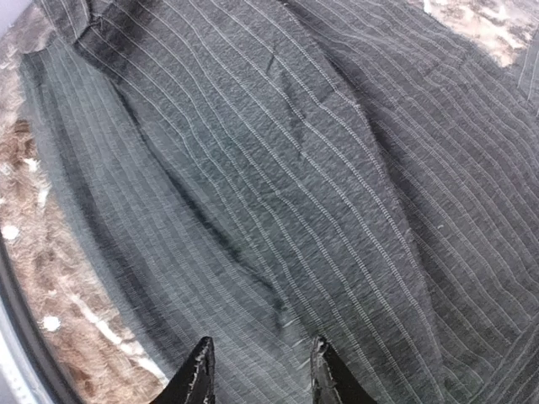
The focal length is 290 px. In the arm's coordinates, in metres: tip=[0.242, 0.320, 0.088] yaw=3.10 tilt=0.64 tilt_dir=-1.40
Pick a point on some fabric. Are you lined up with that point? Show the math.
Fabric: at (278, 167)
Where the gripper would land, going straight down: (282, 312)
Error right in the image ≈ 0.000 m
Error up in the image ≈ 0.084 m
Image right, in the arm's axes = (cos(yaw), sin(yaw)) = (cos(3.10), sin(3.10)) = (-0.999, 0.042)
Image up, in the arm's axes = (-sin(yaw), cos(yaw)) = (-0.042, -0.999)
Move = error right × image right + error up × image up = 0.000 × (-0.999, 0.042) + 0.084 × (-0.042, -0.999) = (-0.004, -0.084) m
New position = tip + move = (0.242, 0.320) + (-0.004, -0.084) = (0.238, 0.236) m
Length of the move = √((-0.004)² + (-0.084)²) = 0.084 m
Lined up (within 0.02 m)? 0.084 ≥ 0.02, so no
